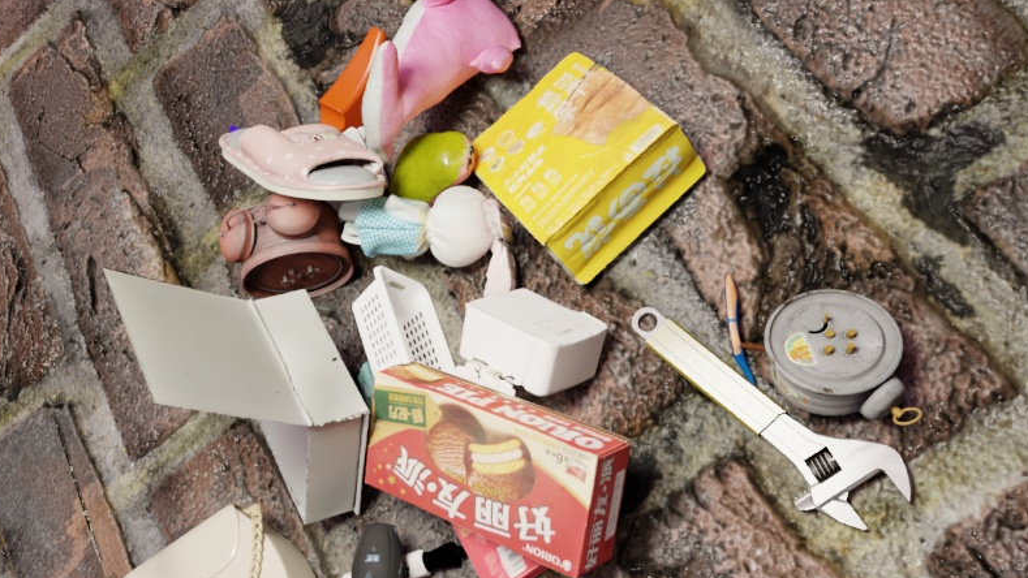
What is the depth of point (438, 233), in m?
1.143
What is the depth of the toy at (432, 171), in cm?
124.0
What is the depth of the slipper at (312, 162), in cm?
122.7
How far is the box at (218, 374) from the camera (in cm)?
106.9
